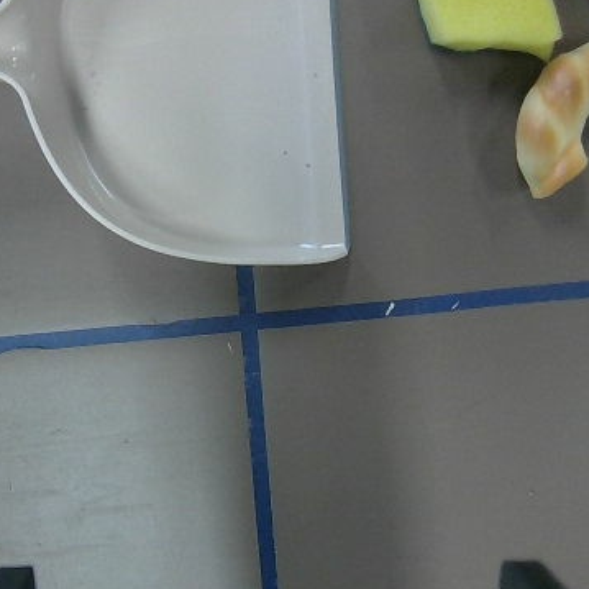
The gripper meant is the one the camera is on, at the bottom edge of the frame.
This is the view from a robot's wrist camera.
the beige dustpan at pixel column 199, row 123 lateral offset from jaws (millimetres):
left: 25
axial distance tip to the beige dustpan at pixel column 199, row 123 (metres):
0.30
